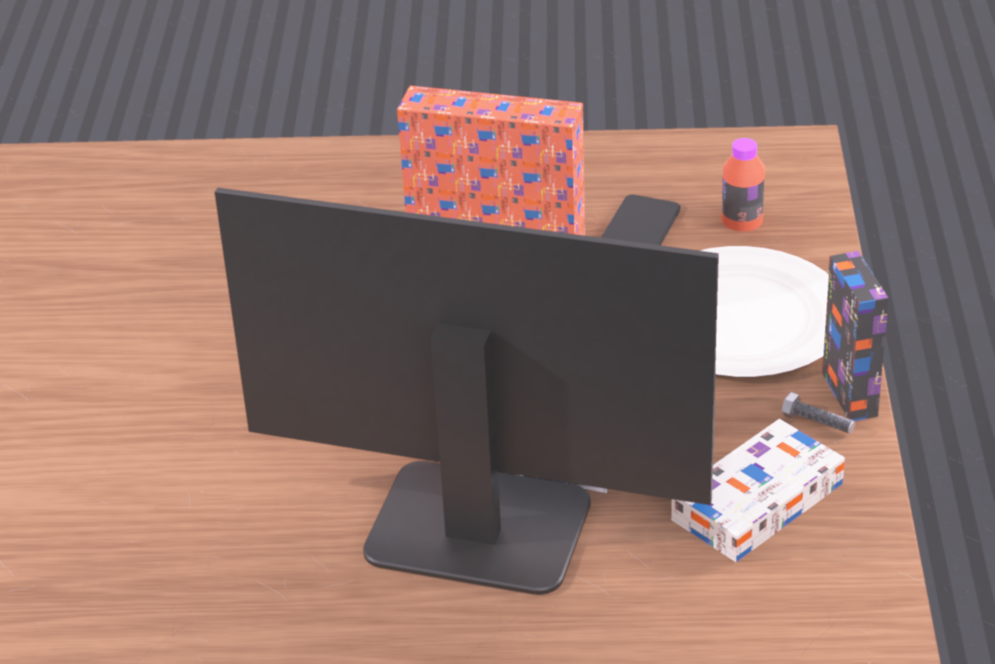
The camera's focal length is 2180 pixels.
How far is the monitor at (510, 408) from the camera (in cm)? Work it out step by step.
Physical size ~ 50.8 cm
Opposite edges: (240, 373), (713, 435)
Size in the image = sqrt((713 - 240)**2 + (435 - 373)**2) = 477 px
Distance from the camera = focal length * physical size / size in the image = 2180 * 50.8 / 477 = 232.2 cm
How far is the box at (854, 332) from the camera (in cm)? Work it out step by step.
Physical size ~ 18.8 cm
Opposite edges: (849, 418), (860, 254)
Size in the image = sqrt((860 - 849)**2 + (418 - 254)**2) = 164 px
Distance from the camera = focal length * physical size / size in the image = 2180 * 18.8 / 164 = 249.9 cm
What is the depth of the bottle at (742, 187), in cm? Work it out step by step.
Physical size ~ 12.2 cm
Opposite edges: (741, 231), (745, 138)
Size in the image = sqrt((745 - 741)**2 + (231 - 138)**2) = 93 px
Distance from the camera = focal length * physical size / size in the image = 2180 * 12.2 / 93 = 286.0 cm
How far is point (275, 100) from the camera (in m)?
4.40
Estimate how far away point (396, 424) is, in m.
2.30
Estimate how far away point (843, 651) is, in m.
2.20
